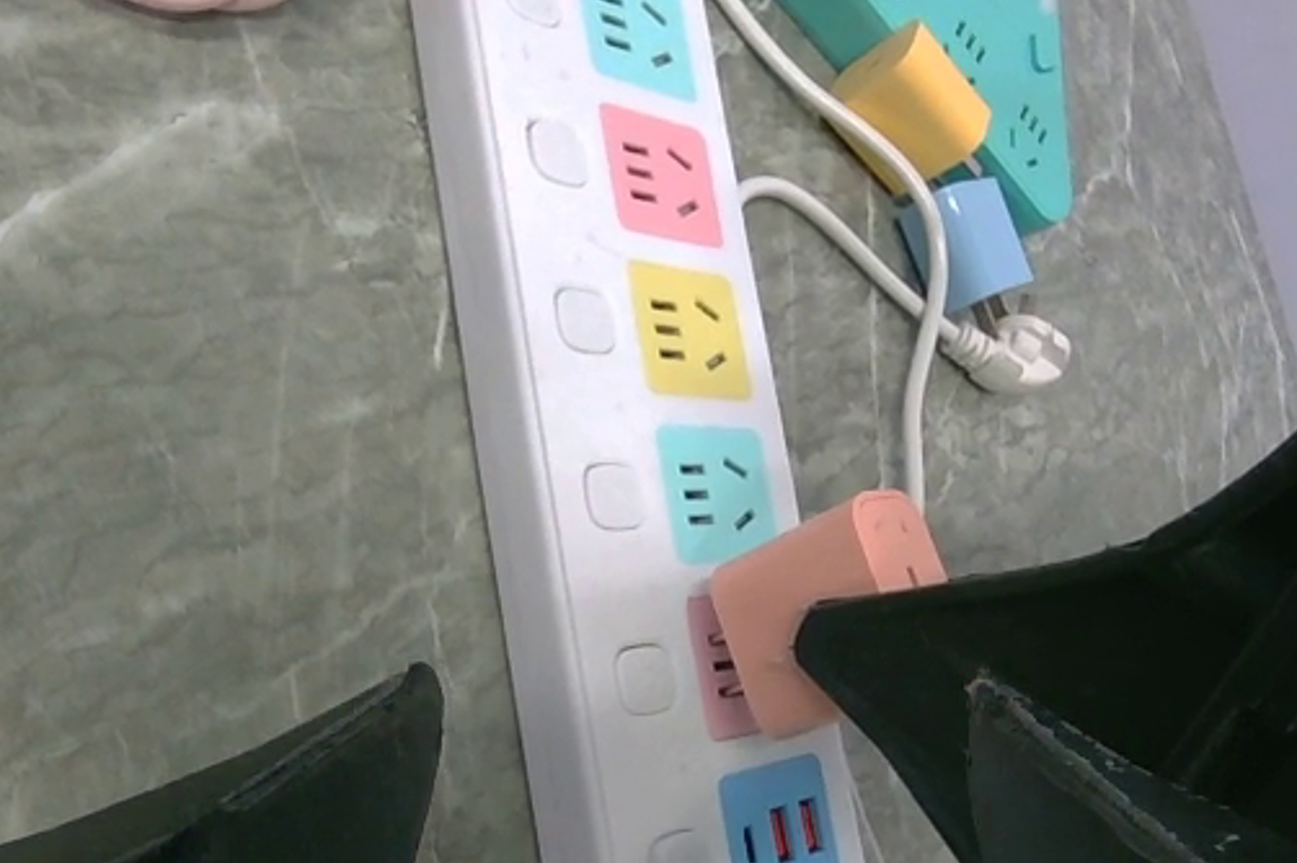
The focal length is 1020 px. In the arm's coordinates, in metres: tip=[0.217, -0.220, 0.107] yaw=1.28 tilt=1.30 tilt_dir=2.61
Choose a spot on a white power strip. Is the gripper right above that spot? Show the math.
White power strip: at (696, 838)
Spot straight below the gripper: (416, 765)
Error right in the picture: about 0.053 m
Error up in the picture: about -0.013 m
Picture right, in the arm's axes = (cos(yaw), sin(yaw)) = (cos(1.28), sin(1.28)) = (0.287, 0.958)
Picture up, in the arm's axes = (-sin(yaw), cos(yaw)) = (-0.958, 0.287)
Move = error right * picture right + error up * picture up = 0.053 * (0.287, 0.958) + (-0.013) * (-0.958, 0.287) = (0.028, 0.047) m
Goal = tip + move = (0.217, -0.220) + (0.028, 0.047) = (0.245, -0.173) m
Distance to move = sqrt(0.028^2 + 0.047^2) = 0.055 m
Lined up (within 0.02 m)? 0.055 >= 0.02, so no
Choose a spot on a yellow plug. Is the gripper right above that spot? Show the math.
Yellow plug: at (908, 89)
Spot straight below the gripper: (416, 765)
Error right in the picture: about 0.121 m
Error up in the picture: about 0.233 m
Picture right, in the arm's axes = (cos(yaw), sin(yaw)) = (cos(1.28), sin(1.28)) = (0.287, 0.958)
Picture up, in the arm's axes = (-sin(yaw), cos(yaw)) = (-0.958, 0.287)
Move = error right * picture right + error up * picture up = 0.121 * (0.287, 0.958) + 0.233 * (-0.958, 0.287) = (-0.188, 0.183) m
Goal = tip + move = (0.217, -0.220) + (-0.188, 0.183) = (0.029, -0.037) m
Distance to move = sqrt((-0.188)^2 + 0.183^2) = 0.262 m
Lined up (within 0.02 m)? 0.262 >= 0.02, so no
